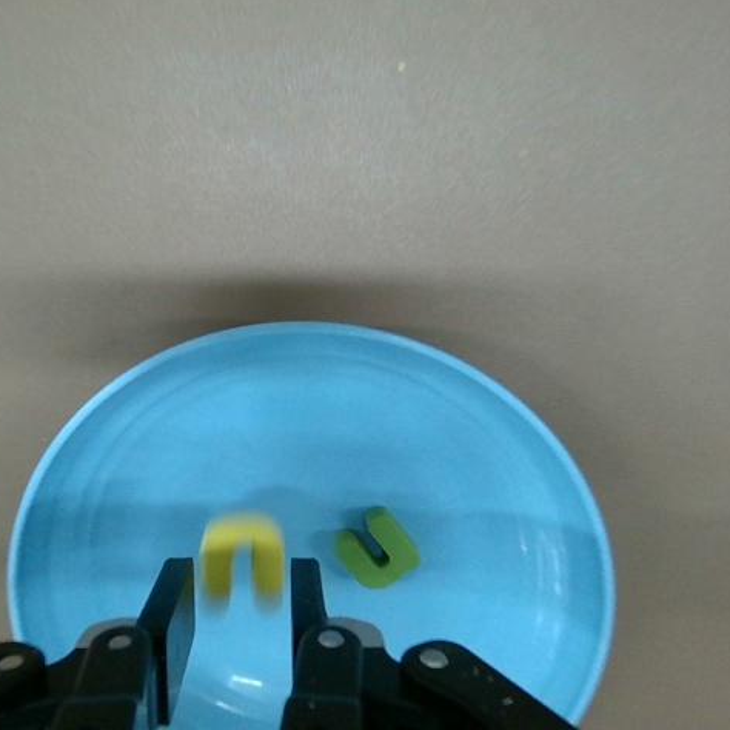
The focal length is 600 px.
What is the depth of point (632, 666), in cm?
21.9
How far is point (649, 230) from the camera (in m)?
0.185
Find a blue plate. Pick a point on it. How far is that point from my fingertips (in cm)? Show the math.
Where the fingertips would meet: at (239, 592), depth ≈ 16.4 cm
Blue plate: at (308, 422), depth ≈ 19.8 cm
Ahead = object depth − fingertip depth = 19.8 − 16.4 = 3.4 cm
Right of the fingertips ≈ 2.1 cm
Down from the fingertips ≈ -4.4 cm
Total distance = √(ahead² + right² + down²) = √(3.4² + 2.1² + (-4.4)²) = 5.9 cm
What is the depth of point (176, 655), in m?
0.140
